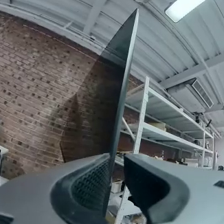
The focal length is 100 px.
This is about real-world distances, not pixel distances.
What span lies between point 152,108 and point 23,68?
1.961m

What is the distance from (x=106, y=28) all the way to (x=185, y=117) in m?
1.997

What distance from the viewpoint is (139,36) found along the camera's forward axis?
1451 millimetres

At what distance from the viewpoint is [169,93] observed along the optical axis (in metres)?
2.198

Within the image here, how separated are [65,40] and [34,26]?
63.4cm

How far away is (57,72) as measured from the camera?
1302mm

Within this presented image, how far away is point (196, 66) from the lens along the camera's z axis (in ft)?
5.019

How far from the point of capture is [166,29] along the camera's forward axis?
1.196 m

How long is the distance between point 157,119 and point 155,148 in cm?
56.7

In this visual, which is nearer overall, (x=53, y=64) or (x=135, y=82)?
(x=53, y=64)

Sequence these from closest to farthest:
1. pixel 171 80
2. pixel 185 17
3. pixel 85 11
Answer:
pixel 185 17
pixel 85 11
pixel 171 80

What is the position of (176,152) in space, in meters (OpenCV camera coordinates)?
(1.532, 0.997, 2.181)

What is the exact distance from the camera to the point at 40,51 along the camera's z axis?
3.971 ft

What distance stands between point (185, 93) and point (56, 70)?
8.326 feet

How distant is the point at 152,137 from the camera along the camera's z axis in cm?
160.6

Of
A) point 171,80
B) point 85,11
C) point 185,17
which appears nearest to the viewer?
point 185,17

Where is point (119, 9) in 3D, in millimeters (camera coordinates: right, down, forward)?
(87, -1504, 1111)

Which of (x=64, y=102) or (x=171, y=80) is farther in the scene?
(x=171, y=80)

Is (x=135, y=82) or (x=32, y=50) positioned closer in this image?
(x=32, y=50)

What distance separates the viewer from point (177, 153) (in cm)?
219.1

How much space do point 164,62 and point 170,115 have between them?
1088 millimetres

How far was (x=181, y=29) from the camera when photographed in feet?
3.554

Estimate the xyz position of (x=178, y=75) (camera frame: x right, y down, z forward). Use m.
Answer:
(1.424, -0.756, 1.876)
